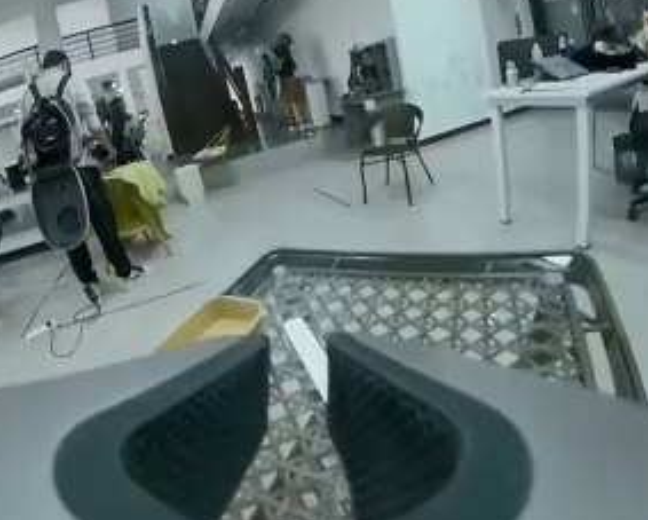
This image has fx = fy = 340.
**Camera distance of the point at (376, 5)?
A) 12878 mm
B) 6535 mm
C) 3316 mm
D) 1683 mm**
C

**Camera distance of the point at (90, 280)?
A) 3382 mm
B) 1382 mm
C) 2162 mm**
C

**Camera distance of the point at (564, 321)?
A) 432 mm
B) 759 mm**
A

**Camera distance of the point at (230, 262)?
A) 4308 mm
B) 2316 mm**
B

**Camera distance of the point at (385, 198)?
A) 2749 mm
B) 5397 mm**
A

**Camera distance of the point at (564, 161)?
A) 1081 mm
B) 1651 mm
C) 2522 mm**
C

